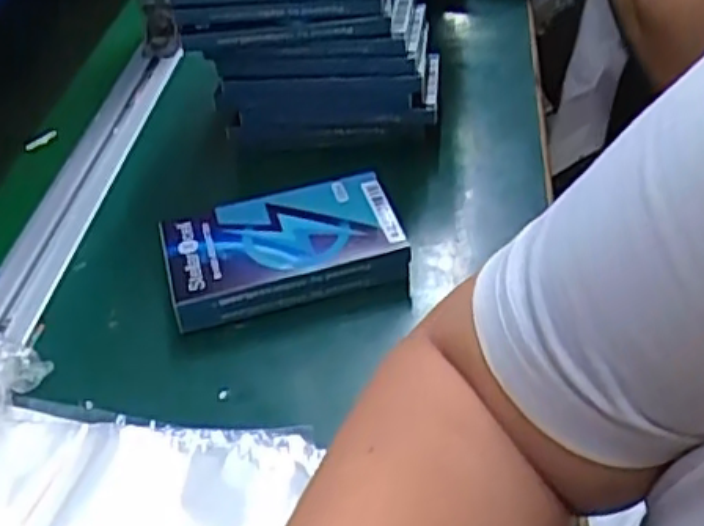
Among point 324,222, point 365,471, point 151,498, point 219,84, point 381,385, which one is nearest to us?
point 365,471

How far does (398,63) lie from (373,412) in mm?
327

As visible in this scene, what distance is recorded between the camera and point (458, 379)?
0.28 metres

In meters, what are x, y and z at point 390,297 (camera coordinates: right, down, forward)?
(0.022, 0.020, 0.508)

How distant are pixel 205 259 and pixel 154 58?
33.4 centimetres

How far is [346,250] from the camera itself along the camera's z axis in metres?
0.50

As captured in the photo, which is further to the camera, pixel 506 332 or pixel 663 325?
pixel 506 332

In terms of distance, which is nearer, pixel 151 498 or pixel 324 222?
pixel 151 498

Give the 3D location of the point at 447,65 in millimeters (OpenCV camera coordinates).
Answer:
(71, -148, 653)

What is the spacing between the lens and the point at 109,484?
399 millimetres

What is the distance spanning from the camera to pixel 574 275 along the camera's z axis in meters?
0.25

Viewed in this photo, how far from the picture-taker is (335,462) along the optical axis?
28.0 cm

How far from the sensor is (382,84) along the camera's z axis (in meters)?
0.57

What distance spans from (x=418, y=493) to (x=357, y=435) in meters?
0.03

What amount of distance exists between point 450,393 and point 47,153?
18.70 inches

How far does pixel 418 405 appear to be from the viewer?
0.908 ft

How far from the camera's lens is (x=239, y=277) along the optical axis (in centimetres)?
48.7

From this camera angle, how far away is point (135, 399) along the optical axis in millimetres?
455

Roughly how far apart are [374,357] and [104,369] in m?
0.15

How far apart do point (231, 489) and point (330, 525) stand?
5.91 inches

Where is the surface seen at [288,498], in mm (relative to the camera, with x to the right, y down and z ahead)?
(-28, 103, 384)

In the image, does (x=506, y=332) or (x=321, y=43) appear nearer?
(x=506, y=332)

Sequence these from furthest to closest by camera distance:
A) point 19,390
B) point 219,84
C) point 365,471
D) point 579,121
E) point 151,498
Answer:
point 579,121
point 219,84
point 19,390
point 151,498
point 365,471
